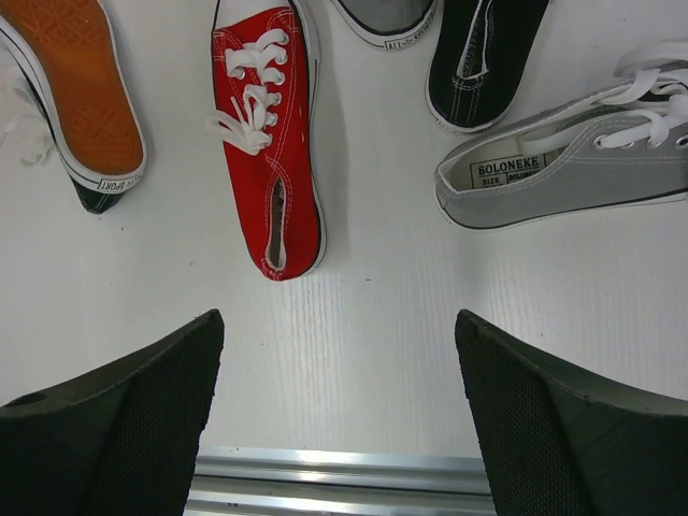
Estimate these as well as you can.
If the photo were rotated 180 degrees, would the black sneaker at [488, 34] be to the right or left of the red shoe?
Left

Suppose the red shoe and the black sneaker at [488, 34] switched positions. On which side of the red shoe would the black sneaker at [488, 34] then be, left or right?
Left

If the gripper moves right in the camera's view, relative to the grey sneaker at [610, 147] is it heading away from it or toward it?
Toward it

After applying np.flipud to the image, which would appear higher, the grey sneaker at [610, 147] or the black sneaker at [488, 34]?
The grey sneaker

